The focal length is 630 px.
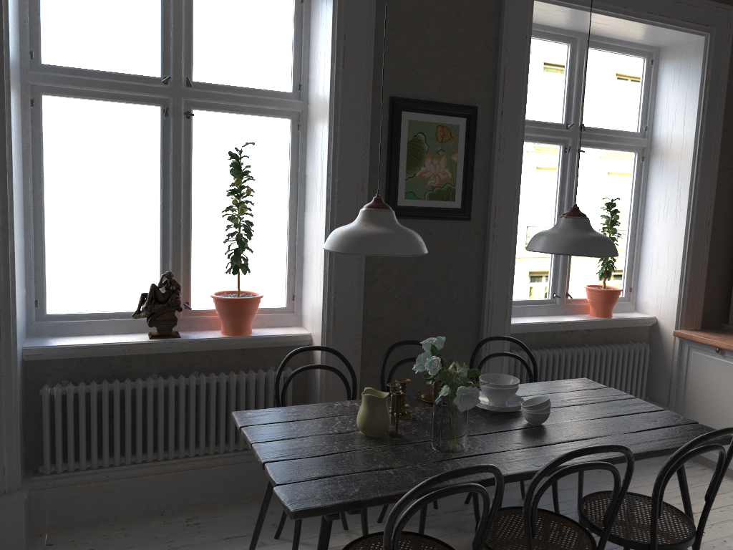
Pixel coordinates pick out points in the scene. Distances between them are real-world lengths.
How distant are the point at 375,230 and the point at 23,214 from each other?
1819mm

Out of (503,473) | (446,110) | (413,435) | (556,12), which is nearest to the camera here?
(503,473)

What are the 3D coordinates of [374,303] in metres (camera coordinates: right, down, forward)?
(-0.10, 0.15, 3.35)

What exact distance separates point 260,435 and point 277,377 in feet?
1.85

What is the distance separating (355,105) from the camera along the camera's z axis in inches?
123

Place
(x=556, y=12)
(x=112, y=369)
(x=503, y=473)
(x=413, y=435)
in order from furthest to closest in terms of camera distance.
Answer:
(x=556, y=12) → (x=112, y=369) → (x=413, y=435) → (x=503, y=473)

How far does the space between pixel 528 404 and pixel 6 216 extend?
2304 mm

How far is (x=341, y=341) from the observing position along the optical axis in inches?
128

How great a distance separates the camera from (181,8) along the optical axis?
3.11m

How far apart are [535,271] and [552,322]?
4.69 m

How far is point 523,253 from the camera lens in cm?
853

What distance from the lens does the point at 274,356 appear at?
338cm

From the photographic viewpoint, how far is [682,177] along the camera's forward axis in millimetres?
4235

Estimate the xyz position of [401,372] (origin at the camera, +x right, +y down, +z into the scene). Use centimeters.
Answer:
(4, 53, 347)

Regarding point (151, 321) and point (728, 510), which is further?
point (728, 510)

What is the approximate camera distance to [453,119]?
11.1 feet

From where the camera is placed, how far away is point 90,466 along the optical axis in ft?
9.84

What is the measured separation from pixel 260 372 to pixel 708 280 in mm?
3101

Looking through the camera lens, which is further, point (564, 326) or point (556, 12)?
point (564, 326)

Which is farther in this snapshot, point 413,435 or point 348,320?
point 348,320

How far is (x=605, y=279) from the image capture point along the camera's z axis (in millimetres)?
4335

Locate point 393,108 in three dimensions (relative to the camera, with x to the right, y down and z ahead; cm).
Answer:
(0, -85, 323)

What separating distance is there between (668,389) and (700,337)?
19.8 inches
